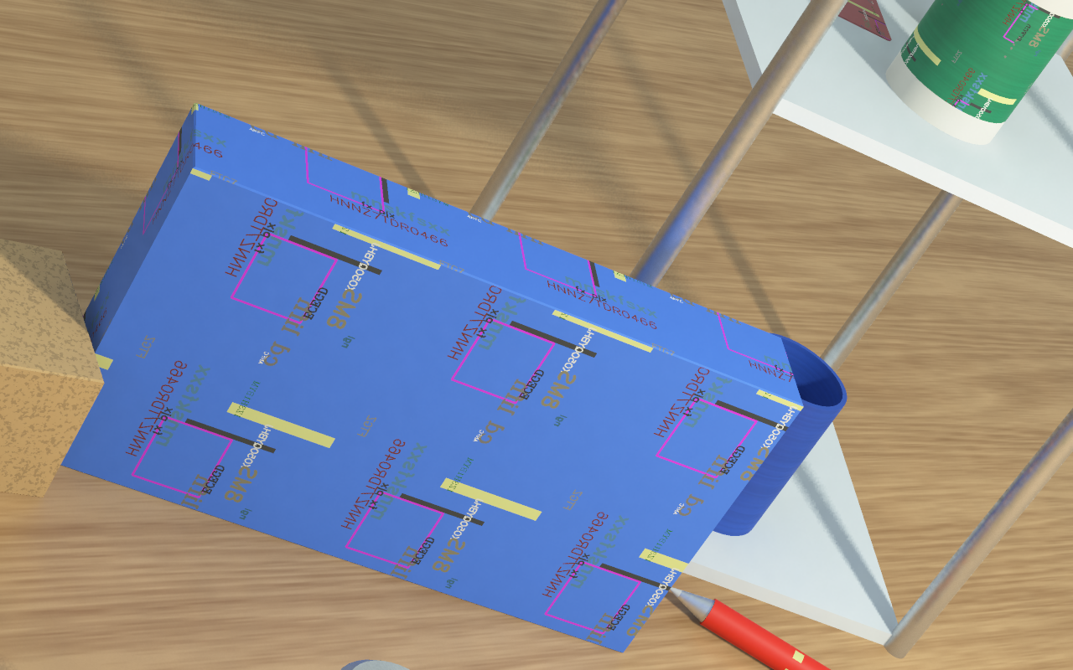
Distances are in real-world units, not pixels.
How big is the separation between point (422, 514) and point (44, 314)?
0.717 ft

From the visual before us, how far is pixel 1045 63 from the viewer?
4.096 feet

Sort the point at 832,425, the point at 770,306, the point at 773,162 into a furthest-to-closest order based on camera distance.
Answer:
the point at 773,162, the point at 770,306, the point at 832,425

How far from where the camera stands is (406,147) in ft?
5.224

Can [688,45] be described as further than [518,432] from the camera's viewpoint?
Yes

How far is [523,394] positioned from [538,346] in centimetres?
3.0

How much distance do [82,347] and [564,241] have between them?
561 millimetres

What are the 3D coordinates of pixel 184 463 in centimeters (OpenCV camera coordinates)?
(-17.3, 6.3, 115.2)

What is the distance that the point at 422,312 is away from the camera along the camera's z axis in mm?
1114

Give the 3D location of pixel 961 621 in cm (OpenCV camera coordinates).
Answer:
(26.7, 17.9, 147.0)

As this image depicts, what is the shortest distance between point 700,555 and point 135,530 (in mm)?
366

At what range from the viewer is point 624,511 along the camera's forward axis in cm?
120.0

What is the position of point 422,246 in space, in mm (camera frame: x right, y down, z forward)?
(-53, -42, 1103)

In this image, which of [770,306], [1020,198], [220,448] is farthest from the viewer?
[770,306]

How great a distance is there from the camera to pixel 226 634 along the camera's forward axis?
43.69 inches

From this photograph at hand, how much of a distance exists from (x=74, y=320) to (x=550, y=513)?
26.1 centimetres

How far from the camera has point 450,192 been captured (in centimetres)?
157.4

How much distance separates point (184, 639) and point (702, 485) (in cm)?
27.7

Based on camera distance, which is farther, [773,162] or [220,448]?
[773,162]

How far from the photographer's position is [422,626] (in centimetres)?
119.0

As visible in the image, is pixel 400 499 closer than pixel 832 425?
Yes

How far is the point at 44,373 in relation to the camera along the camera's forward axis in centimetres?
106.7

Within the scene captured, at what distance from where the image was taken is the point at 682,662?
1.282 meters
